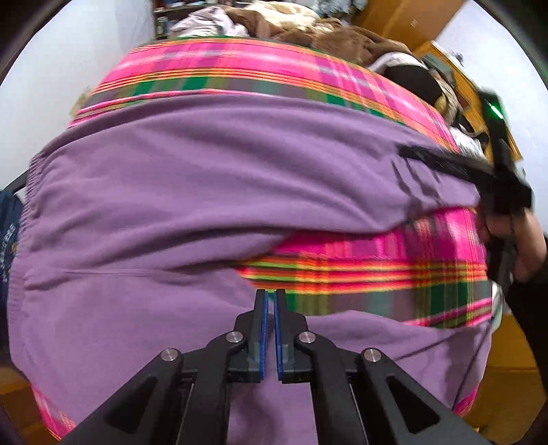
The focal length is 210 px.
### Between the surface at <166, 337> and the surface at <153, 194>, which is at greater depth?
the surface at <153, 194>

### Give the depth of the surface at <164, 105> relative to the camera. (Unit: cm) Roughly is fine.
18 centimeters

### If I'm looking through this camera, how far away is the surface at <163, 206> (cm)? Roughly is fine.
15 centimeters

### I'm trying to tell which is farther from the camera, the surface at <154, 194> or the surface at <228, 89>.
the surface at <228, 89>

